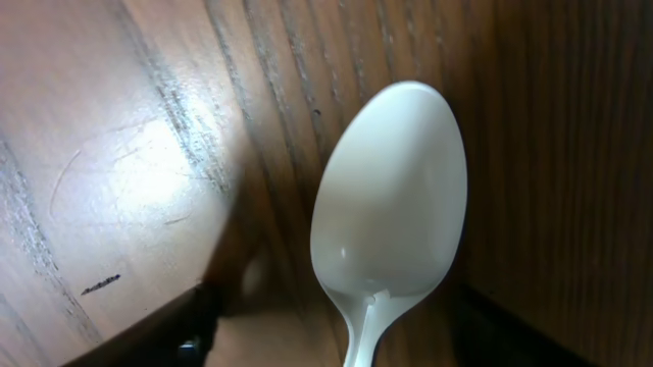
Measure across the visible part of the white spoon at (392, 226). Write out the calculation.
Actual size ≈ 3.8 cm
Edges: (314, 209), (457, 241)
Size in pixels = √((457 - 314)² + (241 - 209)²) = 147 px
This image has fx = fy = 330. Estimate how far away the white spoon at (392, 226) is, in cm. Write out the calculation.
Distance from the camera = focal length · actual size / size in pixels = 330 · 3.8 / 147 = 8.5 cm
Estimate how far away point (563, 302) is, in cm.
9.7
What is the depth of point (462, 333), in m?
0.086
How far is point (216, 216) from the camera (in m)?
0.085
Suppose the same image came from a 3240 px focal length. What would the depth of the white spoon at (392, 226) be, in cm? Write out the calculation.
Distance from the camera = focal length · actual size / size in pixels = 3240 · 3.8 / 147 = 83.8 cm
